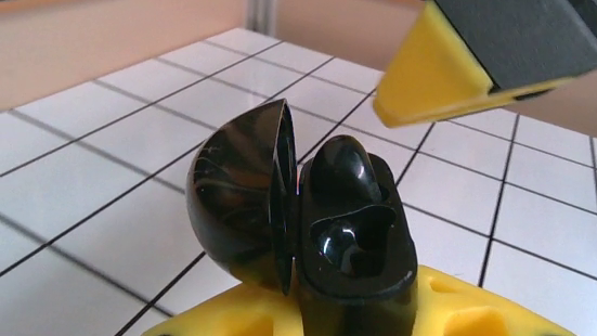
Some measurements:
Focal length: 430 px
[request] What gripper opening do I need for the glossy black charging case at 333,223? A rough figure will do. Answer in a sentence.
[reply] I'd put it at 5 cm.
